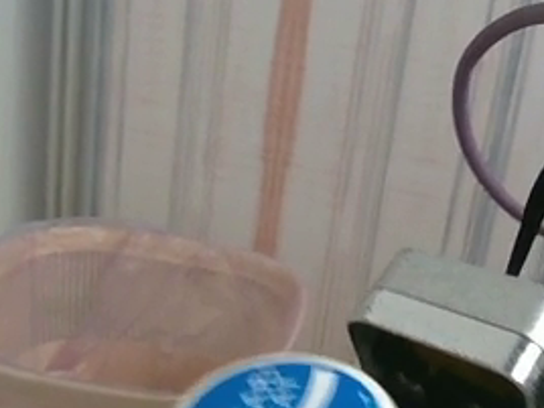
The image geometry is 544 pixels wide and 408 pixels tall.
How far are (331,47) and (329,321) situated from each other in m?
0.295

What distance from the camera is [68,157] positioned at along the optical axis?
0.937 meters

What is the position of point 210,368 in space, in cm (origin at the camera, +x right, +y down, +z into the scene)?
(-5.4, 14.7, 71.2)

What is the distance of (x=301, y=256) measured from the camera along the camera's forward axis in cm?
86.4

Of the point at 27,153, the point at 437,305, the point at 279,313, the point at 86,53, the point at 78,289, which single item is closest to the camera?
the point at 437,305

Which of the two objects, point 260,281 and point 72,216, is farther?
point 72,216

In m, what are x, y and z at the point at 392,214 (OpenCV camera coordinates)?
(0.125, 0.011, 0.810)

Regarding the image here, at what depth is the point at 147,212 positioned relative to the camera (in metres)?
0.931

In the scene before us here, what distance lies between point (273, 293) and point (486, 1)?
1.103 ft

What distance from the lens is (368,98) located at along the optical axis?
2.604 feet

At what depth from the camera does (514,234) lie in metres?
0.758

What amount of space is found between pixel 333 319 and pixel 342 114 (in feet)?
0.738

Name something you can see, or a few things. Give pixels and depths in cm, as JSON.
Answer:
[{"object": "bin", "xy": [96, 362], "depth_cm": 71.8}]

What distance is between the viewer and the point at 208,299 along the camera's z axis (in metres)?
0.698

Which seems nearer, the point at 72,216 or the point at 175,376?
the point at 175,376

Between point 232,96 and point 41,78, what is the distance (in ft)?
0.793

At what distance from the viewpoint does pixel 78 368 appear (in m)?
0.713

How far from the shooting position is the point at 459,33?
74.4 centimetres
